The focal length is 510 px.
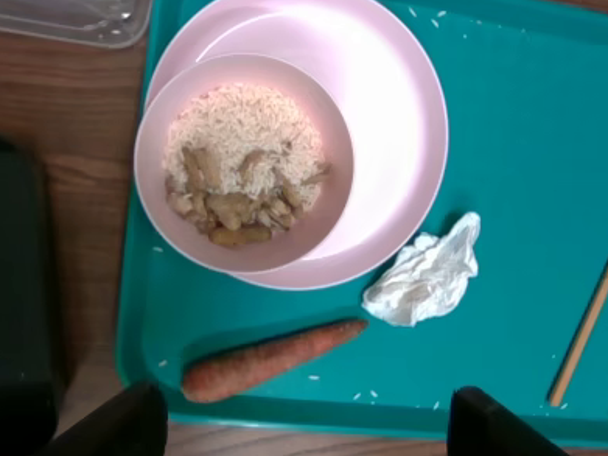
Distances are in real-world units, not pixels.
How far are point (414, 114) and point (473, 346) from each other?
17.2 cm

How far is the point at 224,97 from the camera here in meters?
0.297

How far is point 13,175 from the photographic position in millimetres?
303

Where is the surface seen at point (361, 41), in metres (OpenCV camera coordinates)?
(0.036, -0.115, 0.311)

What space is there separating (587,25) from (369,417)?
0.305m

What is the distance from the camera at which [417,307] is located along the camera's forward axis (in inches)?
12.79

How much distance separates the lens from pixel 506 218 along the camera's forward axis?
35.4 centimetres

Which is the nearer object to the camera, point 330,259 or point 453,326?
point 330,259

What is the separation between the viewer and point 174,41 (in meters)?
0.289

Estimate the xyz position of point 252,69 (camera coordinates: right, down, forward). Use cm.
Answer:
(-2.9, -8.9, 28.3)

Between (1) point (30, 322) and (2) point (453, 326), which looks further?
(2) point (453, 326)

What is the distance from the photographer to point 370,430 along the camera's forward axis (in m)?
0.351

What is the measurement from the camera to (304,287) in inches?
12.68

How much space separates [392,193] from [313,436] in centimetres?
18.1

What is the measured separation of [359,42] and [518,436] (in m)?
0.280

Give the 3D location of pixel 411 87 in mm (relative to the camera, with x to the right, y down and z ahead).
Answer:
(68, -88, 317)

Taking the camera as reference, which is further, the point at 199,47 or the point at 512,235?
the point at 512,235

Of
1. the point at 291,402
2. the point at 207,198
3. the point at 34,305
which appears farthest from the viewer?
the point at 291,402

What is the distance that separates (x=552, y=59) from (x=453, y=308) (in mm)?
185

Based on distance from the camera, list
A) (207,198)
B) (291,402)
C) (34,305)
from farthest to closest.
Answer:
(291,402)
(34,305)
(207,198)

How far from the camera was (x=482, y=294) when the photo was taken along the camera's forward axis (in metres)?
0.360

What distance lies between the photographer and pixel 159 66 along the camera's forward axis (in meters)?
0.290

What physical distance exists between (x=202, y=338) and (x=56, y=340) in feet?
0.298
